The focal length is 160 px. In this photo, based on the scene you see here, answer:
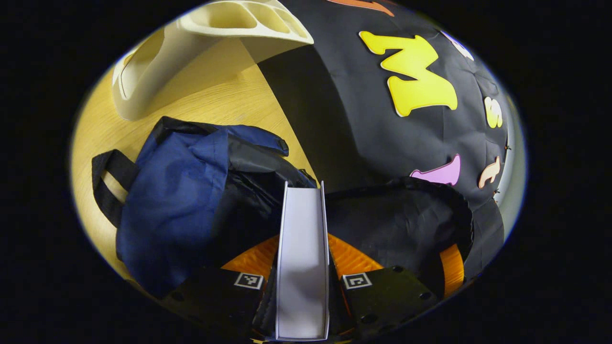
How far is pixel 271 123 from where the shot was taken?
0.354 m

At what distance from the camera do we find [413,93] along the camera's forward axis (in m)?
0.307

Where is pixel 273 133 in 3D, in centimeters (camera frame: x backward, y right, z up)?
(-33.4, -7.2, 10.7)

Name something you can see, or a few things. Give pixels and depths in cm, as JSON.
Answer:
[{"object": "book", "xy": [302, 248], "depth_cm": 10.2}, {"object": "schoolbag", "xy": [191, 200], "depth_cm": 10.7}]

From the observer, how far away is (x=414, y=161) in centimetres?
41.9

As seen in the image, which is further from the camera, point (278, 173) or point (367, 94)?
point (367, 94)

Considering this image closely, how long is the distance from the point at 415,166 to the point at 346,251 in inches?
19.36

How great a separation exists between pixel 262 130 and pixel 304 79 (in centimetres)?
21.9

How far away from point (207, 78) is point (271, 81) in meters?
0.285

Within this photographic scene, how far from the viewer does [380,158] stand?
453 millimetres

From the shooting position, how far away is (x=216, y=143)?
0.132 meters

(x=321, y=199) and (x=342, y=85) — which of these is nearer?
(x=321, y=199)

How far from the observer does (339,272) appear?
76 millimetres

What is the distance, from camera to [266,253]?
3.89 inches

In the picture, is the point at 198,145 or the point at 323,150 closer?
the point at 198,145

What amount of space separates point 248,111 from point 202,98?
0.383ft

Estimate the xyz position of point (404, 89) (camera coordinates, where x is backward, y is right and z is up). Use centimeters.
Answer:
(-30.6, 29.8, 28.8)

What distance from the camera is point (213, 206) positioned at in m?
0.135
